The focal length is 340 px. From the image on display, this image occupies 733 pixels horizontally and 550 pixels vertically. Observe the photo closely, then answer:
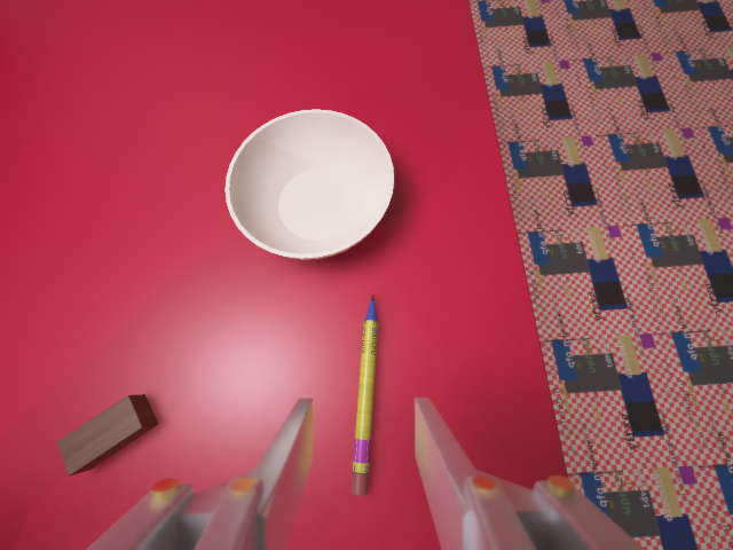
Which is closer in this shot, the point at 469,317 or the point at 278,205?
the point at 469,317

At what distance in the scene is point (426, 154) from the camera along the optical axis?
303 mm

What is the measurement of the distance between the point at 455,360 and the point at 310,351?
4.18 inches

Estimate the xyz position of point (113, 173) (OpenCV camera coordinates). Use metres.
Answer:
(-0.227, -0.091, 0.309)

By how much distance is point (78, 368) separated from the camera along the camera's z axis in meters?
0.26

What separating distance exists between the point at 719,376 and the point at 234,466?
113.4cm

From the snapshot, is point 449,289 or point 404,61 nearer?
point 449,289

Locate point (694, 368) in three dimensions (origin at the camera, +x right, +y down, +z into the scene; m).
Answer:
(0.807, 0.230, 0.847)

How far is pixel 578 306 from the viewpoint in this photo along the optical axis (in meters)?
0.90

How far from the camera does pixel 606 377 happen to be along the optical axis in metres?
0.85

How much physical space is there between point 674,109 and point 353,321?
54.18 inches

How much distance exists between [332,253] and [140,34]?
34.1 cm

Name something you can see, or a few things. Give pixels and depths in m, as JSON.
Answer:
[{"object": "pen", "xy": [365, 403], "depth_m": 0.234}, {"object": "block", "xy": [107, 433], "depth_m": 0.228}, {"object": "bowl", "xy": [309, 183], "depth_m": 0.294}]

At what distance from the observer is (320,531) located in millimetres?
222

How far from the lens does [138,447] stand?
0.791ft

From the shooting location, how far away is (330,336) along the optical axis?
25.9 centimetres

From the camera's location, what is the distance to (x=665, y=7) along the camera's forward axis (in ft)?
3.92

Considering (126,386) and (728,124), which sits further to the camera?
(728,124)
